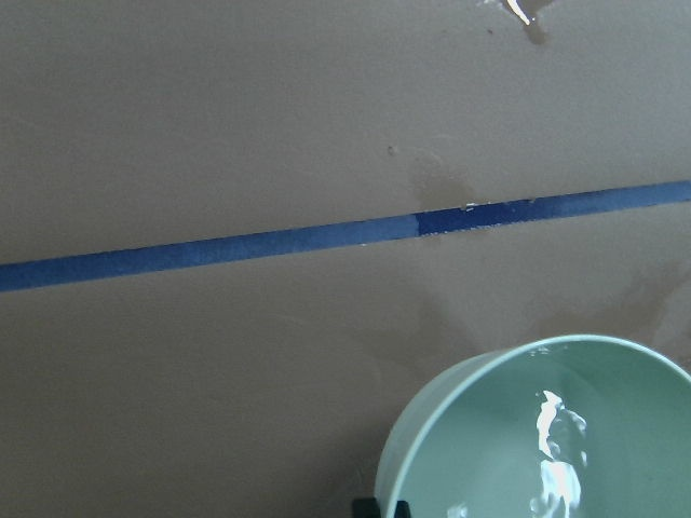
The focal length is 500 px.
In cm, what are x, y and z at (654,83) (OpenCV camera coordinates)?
(14.5, -8.4, 23.5)

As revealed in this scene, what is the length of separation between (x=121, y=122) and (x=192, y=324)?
0.08m

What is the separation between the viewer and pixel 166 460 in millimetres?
190

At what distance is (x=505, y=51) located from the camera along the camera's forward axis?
0.22 metres

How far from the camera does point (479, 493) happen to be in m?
0.20

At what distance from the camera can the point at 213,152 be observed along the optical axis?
0.20 m

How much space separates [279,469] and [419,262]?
0.10 metres

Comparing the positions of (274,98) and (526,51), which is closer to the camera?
(274,98)

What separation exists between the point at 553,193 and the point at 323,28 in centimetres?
12.2

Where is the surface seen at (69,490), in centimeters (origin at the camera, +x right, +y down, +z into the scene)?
(-10.1, 8.3, 18.2)

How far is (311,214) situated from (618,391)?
0.449 feet

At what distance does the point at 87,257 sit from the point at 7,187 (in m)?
0.04

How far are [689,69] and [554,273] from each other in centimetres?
12.1

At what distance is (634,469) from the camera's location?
195 millimetres

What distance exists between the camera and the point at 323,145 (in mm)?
203

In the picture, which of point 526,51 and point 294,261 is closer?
point 294,261

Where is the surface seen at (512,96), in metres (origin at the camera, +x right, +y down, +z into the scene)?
(0.073, -0.073, 0.220)

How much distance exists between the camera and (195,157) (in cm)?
19.3

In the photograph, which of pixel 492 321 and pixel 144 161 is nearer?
pixel 144 161

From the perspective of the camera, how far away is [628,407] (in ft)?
0.63

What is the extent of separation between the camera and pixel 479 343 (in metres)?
0.22
